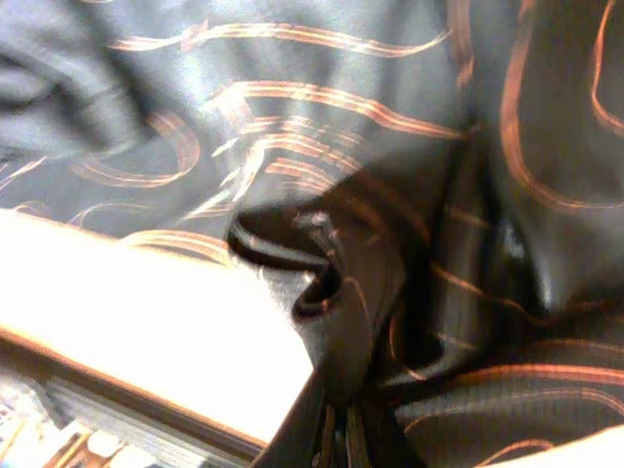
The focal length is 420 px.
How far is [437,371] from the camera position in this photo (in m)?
0.13

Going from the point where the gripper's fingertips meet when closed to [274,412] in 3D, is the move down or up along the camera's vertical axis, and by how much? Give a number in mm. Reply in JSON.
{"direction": "down", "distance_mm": 67}

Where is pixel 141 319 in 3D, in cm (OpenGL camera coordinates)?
(-9.6, -4.8, -24.5)

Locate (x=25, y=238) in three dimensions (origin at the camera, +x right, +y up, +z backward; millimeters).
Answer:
(-162, -3, -249)

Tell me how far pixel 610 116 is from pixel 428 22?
0.05 m

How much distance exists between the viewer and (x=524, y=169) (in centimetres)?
11.3

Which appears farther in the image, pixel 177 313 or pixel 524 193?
pixel 177 313

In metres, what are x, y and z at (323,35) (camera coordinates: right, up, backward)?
(0.003, 0.054, -0.114)

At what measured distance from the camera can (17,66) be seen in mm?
164

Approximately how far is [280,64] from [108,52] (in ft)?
0.20

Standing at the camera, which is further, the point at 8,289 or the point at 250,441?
the point at 8,289

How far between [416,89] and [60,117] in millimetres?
130

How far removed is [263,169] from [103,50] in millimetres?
64

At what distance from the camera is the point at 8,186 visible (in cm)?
22.0

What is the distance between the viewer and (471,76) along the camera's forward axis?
10.8cm

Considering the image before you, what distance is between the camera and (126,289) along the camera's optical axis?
234 mm

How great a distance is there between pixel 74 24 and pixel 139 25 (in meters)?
0.02

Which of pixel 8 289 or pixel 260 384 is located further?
pixel 8 289

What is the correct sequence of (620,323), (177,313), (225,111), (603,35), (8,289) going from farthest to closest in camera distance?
(8,289) > (177,313) > (225,111) > (620,323) > (603,35)

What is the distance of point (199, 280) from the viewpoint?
202mm

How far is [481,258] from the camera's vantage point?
128 millimetres

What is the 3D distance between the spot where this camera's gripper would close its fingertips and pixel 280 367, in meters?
0.12

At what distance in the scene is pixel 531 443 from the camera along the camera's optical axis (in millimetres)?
126

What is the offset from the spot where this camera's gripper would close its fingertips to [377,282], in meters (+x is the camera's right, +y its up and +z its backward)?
(0.013, 0.020, -0.029)

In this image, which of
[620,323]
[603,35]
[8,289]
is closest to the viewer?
[603,35]

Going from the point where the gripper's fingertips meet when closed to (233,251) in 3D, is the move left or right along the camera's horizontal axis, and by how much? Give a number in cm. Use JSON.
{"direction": "left", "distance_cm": 3.8}
